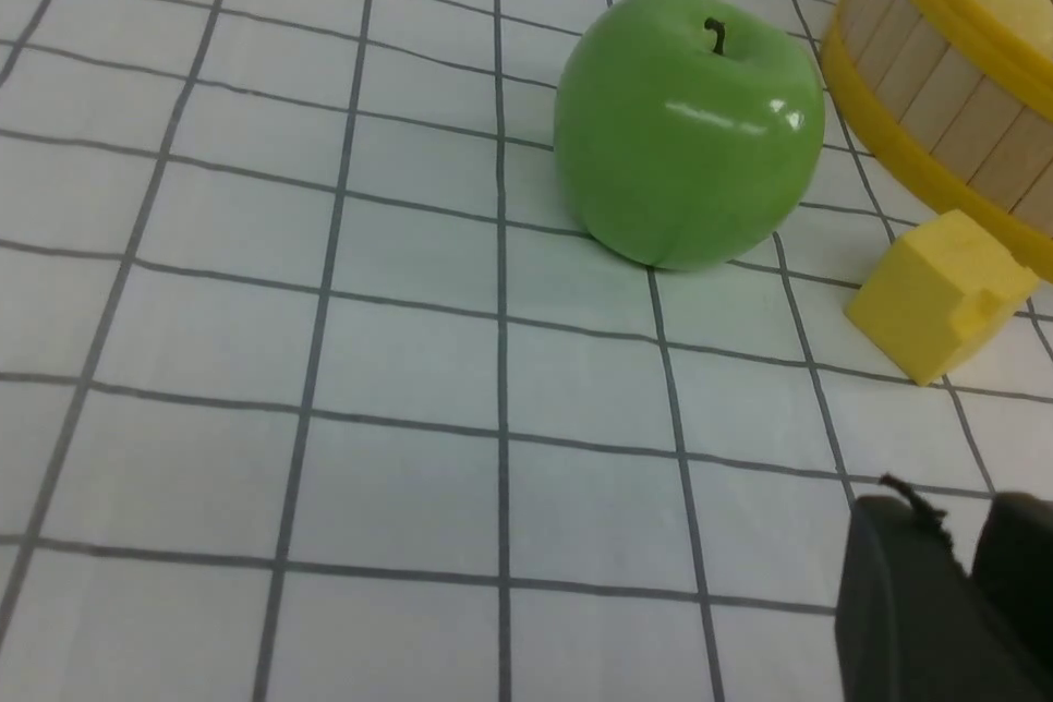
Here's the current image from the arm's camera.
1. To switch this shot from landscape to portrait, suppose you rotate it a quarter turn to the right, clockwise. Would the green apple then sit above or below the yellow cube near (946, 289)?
Above
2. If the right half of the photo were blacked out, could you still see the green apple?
No
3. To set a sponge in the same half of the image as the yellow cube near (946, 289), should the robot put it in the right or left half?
Right
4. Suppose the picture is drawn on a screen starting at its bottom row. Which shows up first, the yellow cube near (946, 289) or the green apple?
The yellow cube
